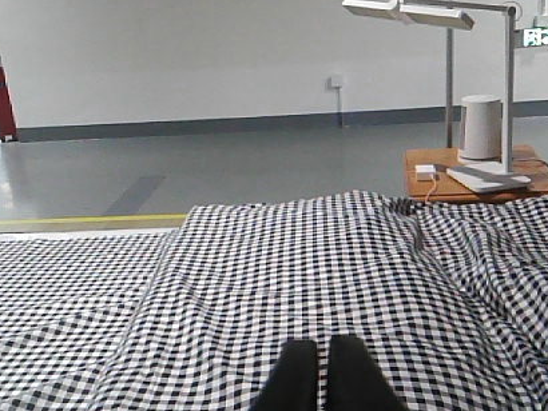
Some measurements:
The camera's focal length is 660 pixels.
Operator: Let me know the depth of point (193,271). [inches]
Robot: 46.0 inches
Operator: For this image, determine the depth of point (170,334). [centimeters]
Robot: 95.2 centimeters
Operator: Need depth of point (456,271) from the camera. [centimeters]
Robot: 113.3 centimeters
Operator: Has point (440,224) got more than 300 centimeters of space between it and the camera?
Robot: No
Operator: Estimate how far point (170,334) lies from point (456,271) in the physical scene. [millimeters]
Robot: 505 millimeters
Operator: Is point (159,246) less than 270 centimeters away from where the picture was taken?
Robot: Yes
